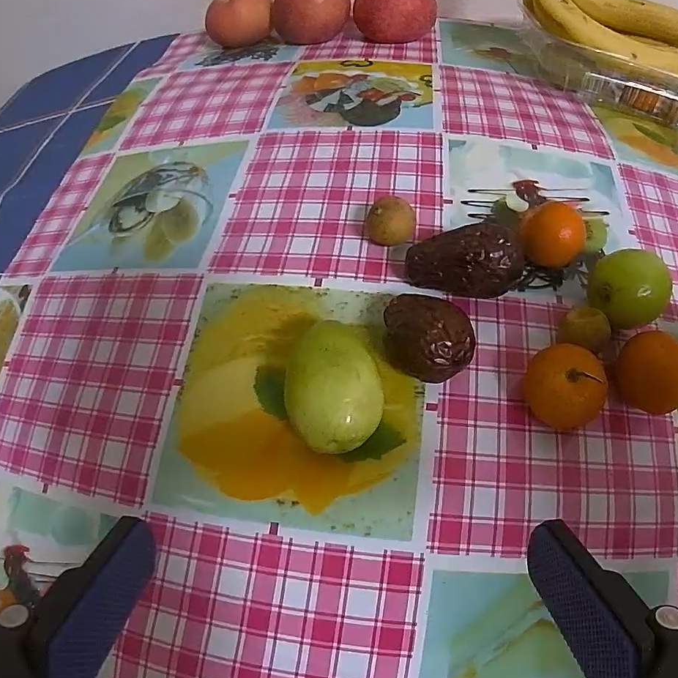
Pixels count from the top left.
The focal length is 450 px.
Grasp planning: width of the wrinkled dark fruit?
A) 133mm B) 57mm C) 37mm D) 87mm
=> C) 37mm
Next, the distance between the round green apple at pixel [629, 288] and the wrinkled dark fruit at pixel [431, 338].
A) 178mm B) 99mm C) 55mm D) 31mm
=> B) 99mm
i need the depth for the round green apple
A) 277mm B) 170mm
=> B) 170mm
